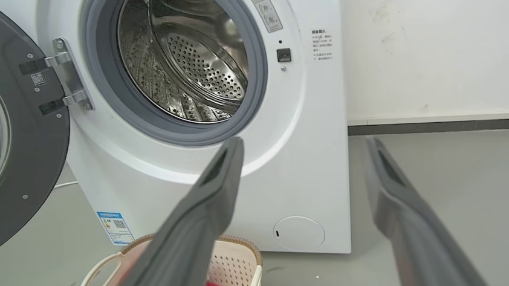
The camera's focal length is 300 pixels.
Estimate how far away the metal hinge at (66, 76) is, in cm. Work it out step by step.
True size ≈ 11.7 cm
Endpoints: (52, 43), (78, 104)
Apparent size = sqrt((78 - 52)^2 + (104 - 43)^2) = 66 px
Depth = focal length * true size / apparent size = 300 * 11.7 / 66 = 53.2 cm
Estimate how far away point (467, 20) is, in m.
0.949
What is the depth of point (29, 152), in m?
0.503
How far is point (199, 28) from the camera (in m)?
0.856
